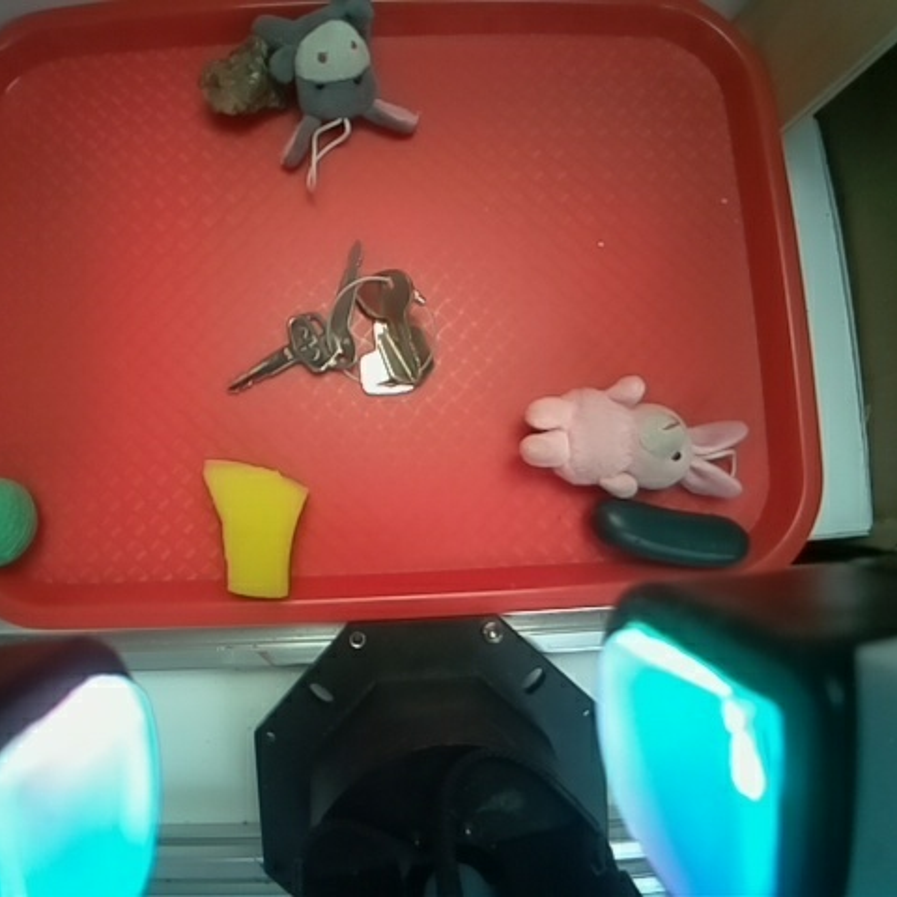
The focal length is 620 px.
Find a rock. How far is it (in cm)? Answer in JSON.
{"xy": [238, 79], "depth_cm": 27.1}
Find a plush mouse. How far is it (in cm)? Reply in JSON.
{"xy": [329, 68], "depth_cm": 26.1}
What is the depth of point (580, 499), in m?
0.28
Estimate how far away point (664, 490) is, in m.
0.28
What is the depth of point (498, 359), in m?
0.28
